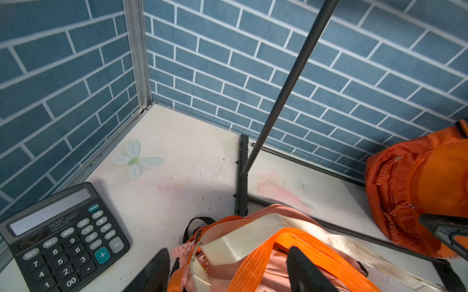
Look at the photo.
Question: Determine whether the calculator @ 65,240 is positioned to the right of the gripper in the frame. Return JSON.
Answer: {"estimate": false}

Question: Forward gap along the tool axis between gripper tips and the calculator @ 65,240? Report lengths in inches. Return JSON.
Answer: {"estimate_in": 4}

